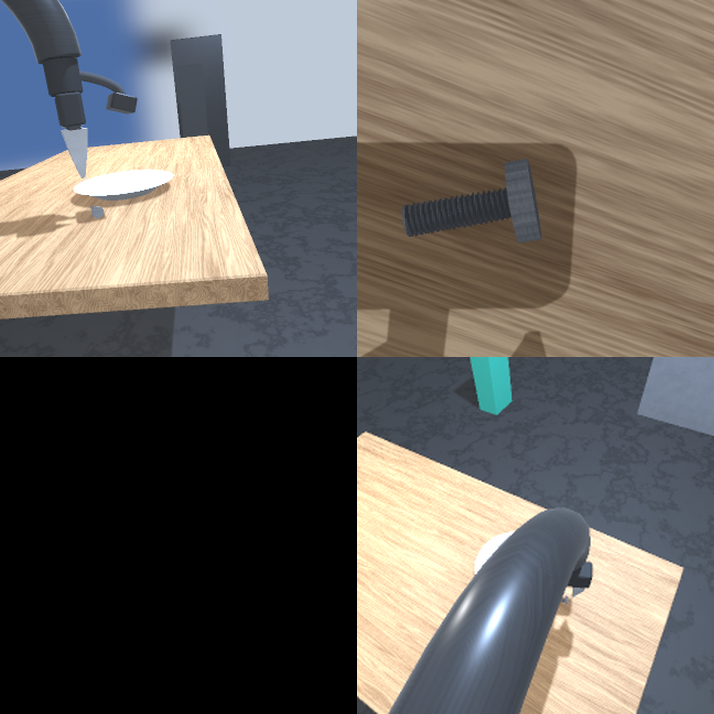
In this photo, of the surface at (x=556, y=331) and the bolt seen at (x=482, y=208), the one closer to the camera is the bolt seen at (x=482, y=208).
distance from the bolt seen at (x=482, y=208) to the surface at (x=517, y=85) is roughly 3.0cm
The surface at (x=595, y=52) sits 16.0cm from the camera.
Measured from the camera, the surface at (x=594, y=245) is 17.6cm away.
The range from the camera to the surface at (x=480, y=258) is 17.6cm.
The direct distance between the surface at (x=556, y=331) and the surface at (x=595, y=52) works out to 7.5cm.
The distance from the camera to the surface at (x=489, y=211) is 15.9cm.
